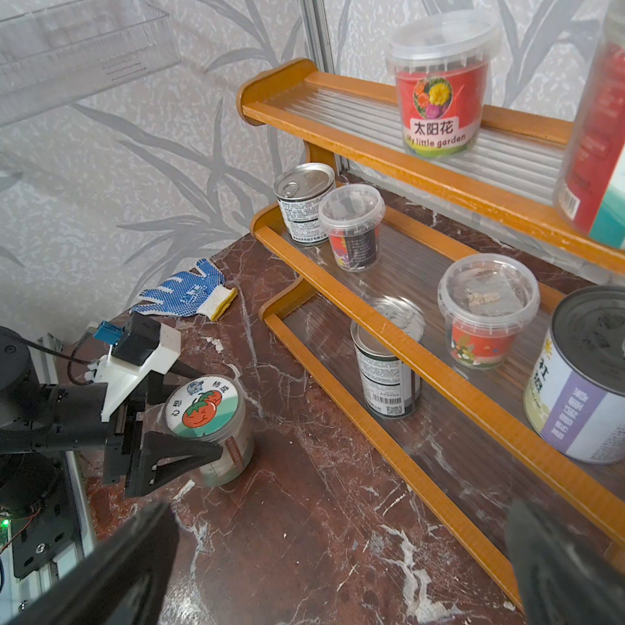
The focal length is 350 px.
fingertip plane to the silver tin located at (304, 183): 0.378 m
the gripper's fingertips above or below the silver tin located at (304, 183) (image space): below
